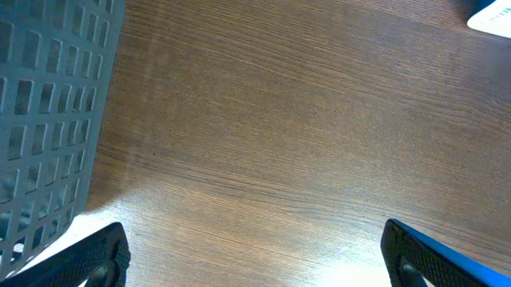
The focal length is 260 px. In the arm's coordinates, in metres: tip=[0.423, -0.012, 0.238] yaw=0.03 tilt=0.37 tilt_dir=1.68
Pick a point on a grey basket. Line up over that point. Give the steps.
Grey basket: pixel (59, 33)
Going straight down, the gripper lands at: (262, 152)
Gap right in the picture ~ -0.175 m
Gap up in the picture ~ 0.116 m
Picture right, in the arm's axes = (cos(yaw), sin(yaw)) = (cos(0.03), sin(0.03)) = (1.000, 0.030)
Picture up, in the arm's axes = (-sin(yaw), cos(yaw)) = (-0.030, 1.000)
Move = gap right * picture right + gap up * picture up = -0.175 * (1.000, 0.030) + 0.116 * (-0.030, 1.000) = (-0.178, 0.111) m
Goal = tip + move = (0.423, -0.012) + (-0.178, 0.111) = (0.245, 0.099) m
Length of the move = sqrt((-0.178)**2 + 0.111**2) = 0.210 m
Already lined up (within 0.02 m)? 0.210 >= 0.02, so no
